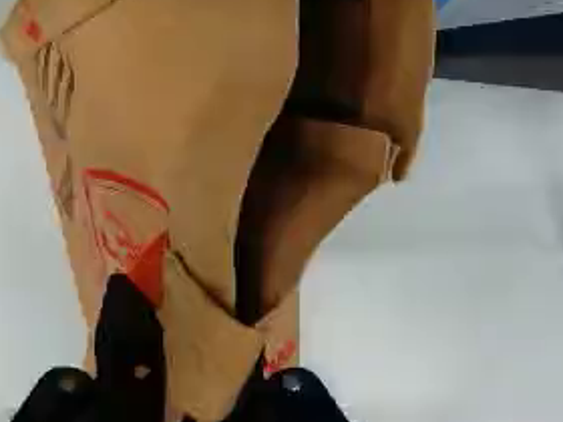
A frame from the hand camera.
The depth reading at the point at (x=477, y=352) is 82.2 cm.
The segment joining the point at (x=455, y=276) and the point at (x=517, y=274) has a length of 9.1 cm.
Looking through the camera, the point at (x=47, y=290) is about 65.9 cm away.
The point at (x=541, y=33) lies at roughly 37.2 cm from the camera.
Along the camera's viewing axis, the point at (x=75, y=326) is 68.1 cm out.
